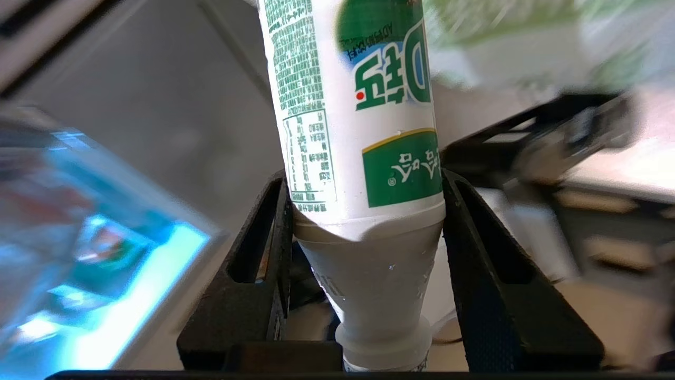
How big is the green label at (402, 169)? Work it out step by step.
True span ≈ 2.0 cm
Opposite edges: (397, 135), (407, 201)
Span in the image = √((407 - 397)² + (201 - 135)²) = 67 px
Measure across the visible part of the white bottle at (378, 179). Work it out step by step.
True span ≈ 5.1 cm
Opposite edges: (290, 190), (440, 173)
Span in the image = √((440 - 290)² + (190 - 173)²) = 151 px
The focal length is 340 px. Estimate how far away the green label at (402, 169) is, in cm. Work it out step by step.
Distance = focal length × true span / span in the image = 340 × 2.0 / 67 = 10.1 cm
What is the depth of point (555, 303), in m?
0.078
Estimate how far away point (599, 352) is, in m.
0.067
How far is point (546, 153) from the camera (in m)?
0.509
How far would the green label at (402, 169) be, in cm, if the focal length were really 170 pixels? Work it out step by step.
Distance = focal length × true span / span in the image = 170 × 2.0 / 67 = 5.1 cm
